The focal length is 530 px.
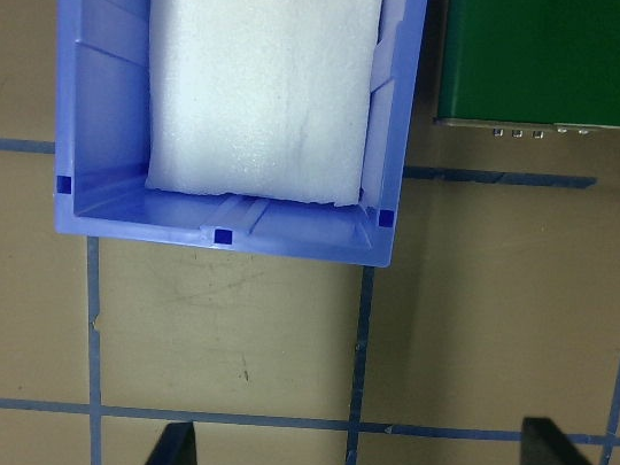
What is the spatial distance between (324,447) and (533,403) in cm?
19.7

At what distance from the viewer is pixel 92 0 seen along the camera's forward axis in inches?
12.14

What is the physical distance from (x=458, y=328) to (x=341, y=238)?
19.5 cm

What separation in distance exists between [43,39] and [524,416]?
52.6 centimetres

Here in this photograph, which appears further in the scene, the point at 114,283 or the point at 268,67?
the point at 114,283

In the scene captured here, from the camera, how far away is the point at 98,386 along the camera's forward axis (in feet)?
1.588

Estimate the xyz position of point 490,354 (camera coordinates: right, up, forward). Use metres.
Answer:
(0.163, -0.110, 0.476)

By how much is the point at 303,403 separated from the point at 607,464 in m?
0.295

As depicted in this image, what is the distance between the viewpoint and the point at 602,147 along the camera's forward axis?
0.441m

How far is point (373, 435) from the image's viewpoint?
1.615 feet

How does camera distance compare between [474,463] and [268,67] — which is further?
[474,463]

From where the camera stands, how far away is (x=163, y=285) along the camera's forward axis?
1.526 ft

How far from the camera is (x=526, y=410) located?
0.487 metres

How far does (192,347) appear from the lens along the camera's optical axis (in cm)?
47.6

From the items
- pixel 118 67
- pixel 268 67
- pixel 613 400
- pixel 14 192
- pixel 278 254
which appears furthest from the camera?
pixel 613 400

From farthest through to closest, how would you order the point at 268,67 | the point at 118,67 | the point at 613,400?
the point at 613,400, the point at 268,67, the point at 118,67

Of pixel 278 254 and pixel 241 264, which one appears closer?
pixel 278 254

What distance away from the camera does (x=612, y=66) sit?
360mm

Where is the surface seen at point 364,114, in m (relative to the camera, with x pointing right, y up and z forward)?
(0.041, 0.089, 0.405)

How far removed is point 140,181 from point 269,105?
11.6 centimetres

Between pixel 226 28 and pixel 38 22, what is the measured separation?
0.158m

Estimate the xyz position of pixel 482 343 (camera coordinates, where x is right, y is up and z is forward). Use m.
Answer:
(0.155, -0.100, 0.474)

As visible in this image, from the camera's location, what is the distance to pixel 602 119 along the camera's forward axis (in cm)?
36.6
